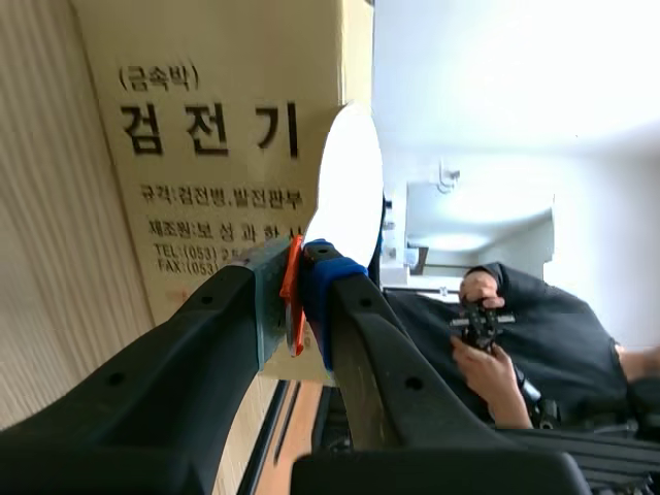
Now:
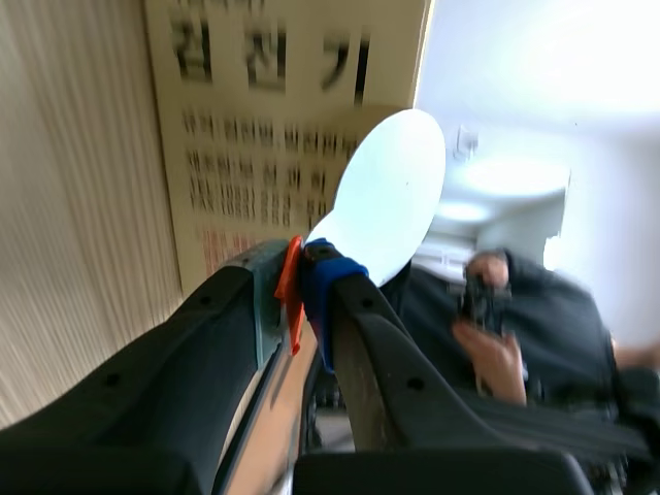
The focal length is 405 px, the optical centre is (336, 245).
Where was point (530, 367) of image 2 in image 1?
[540, 387]
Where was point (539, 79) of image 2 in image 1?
[507, 108]
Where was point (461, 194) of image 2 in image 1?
[451, 224]
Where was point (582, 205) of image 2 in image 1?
[569, 220]
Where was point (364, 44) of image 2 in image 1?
[291, 104]
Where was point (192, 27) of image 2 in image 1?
[139, 109]
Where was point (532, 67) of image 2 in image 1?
[498, 97]
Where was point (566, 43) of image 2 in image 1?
[525, 72]
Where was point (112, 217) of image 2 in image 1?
[79, 288]
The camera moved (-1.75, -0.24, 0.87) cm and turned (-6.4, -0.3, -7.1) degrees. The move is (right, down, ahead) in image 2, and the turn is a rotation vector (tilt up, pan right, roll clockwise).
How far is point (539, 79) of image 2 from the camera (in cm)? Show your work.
In image 1: (507, 108)
Lens distortion: small
Without the rotation = (507, 108) rotated by (6.4, 0.3, 7.1) degrees = (536, 79)
Shift in x = 536 - 539 = -3 px, too small to triangulate
Depth: about 198.5 cm
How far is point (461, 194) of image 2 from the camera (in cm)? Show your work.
In image 1: (451, 224)
Lens distortion: small
Without the rotation = (451, 224) rotated by (6.4, 0.3, 7.1) degrees = (459, 193)
Shift in x = 459 - 461 = -2 px, too small to triangulate
Depth: about 293.7 cm
